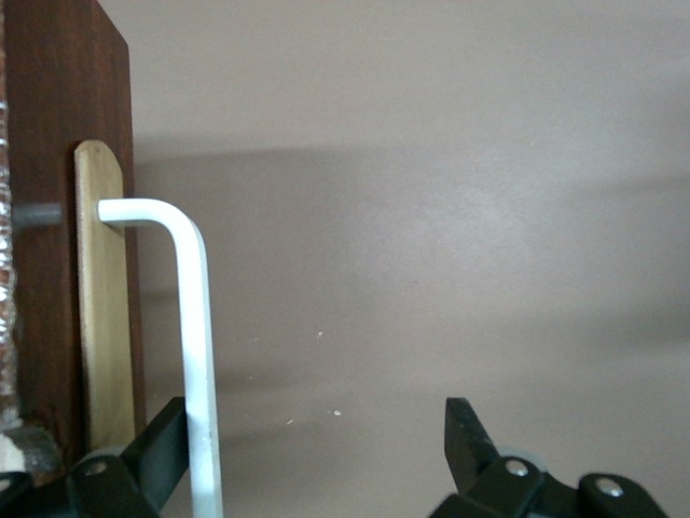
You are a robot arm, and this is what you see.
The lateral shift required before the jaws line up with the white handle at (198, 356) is 3.9 centimeters left.
